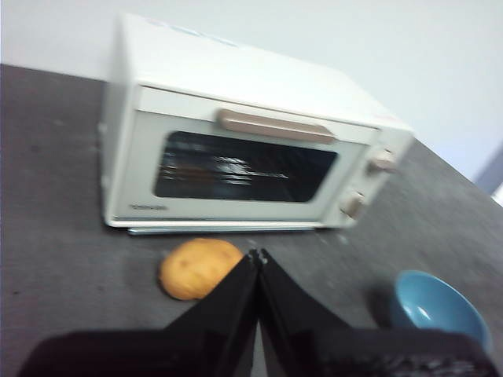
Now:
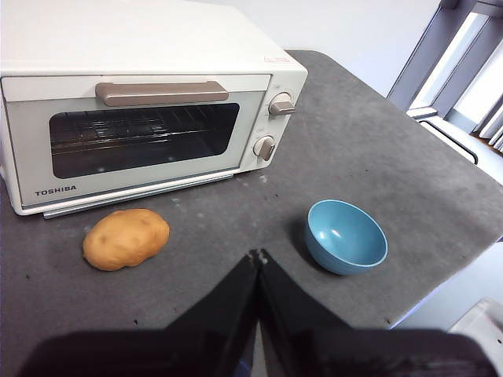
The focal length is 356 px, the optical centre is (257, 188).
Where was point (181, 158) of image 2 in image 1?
[266, 199]
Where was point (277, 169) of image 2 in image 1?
[358, 232]
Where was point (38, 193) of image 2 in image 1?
[133, 207]
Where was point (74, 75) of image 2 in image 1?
[199, 96]
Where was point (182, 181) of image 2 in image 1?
[263, 224]
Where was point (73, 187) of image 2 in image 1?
[165, 207]
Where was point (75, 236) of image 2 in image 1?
[153, 257]
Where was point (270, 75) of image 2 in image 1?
[376, 129]
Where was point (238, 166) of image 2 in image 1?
[320, 220]
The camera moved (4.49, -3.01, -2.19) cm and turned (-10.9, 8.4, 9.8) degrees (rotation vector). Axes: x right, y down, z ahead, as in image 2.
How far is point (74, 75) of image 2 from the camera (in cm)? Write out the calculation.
Match in image 1: (199, 96)
Lens distortion: small
With the camera's turn undone = (199, 96) rotated by (10.9, -8.4, -9.8) degrees = (115, 31)
Disparity in y = 31 - 75 = -44 px
Pixels from centre = 31 - 188 = -157 px
Depth = (focal length × move down - pixels from centre × move ahead) / disparity = (356 × (-3.01) - (-157) × (-2.19)) / (-44) = (-1071.56 - 343.83) / (-44) = -1415.39 / (-44) = 32.2 cm
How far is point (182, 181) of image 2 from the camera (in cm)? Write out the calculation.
Match in image 1: (263, 224)
Lens distortion: small
With the camera's turn undone = (263, 224) rotated by (10.9, -8.4, -9.8) degrees = (211, 159)
Disparity in x = 211 - 182 = 29 px
Pixels from centre = 211 - 257 = -46 px
Depth = (focal length × move right - pixels from centre × move ahead) / disparity = (356 × 4.49 - (-46) × (-2.19)) / 29 = (1598.44 - 100.74) / 29 = 1497.7 / 29 = 51.6 cm
